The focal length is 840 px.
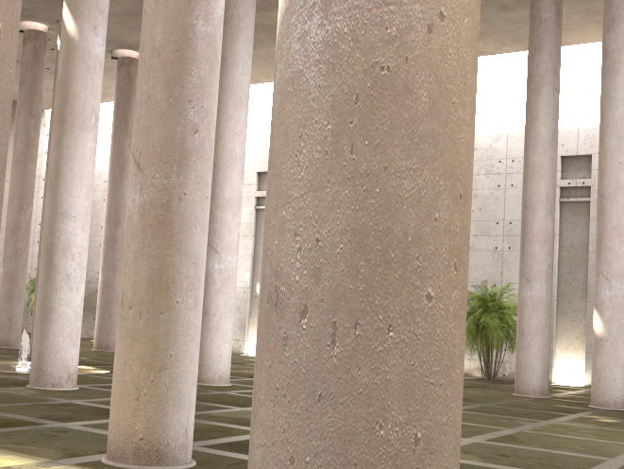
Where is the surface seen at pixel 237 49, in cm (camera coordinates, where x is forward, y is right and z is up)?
(1783, -159, 392)

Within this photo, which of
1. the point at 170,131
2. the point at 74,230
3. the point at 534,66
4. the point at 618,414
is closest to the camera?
the point at 170,131

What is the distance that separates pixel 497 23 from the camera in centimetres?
2487

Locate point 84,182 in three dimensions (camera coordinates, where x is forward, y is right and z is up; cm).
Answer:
(1452, -397, 90)

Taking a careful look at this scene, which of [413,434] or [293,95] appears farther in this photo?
[293,95]

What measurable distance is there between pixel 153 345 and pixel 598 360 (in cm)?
1312

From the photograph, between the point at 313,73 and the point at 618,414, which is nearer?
the point at 313,73

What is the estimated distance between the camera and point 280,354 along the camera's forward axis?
297 cm

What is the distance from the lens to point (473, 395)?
62.8 ft

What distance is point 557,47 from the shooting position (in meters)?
20.9

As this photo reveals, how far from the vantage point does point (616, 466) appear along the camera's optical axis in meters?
9.63

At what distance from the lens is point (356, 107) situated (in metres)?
2.94

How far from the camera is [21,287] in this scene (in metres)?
26.3

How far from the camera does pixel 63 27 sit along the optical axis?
14773 mm

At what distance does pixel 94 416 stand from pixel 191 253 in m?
4.16

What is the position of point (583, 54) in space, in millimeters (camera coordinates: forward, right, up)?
(27954, 8938, 5914)

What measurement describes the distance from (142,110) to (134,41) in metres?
21.5

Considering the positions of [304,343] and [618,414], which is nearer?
[304,343]

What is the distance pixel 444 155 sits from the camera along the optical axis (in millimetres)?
2998

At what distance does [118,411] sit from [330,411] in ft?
17.1

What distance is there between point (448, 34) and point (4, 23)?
1.88 metres

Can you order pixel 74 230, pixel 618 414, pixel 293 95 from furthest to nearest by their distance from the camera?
1. pixel 618 414
2. pixel 74 230
3. pixel 293 95

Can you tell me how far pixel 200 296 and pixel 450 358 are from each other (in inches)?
204
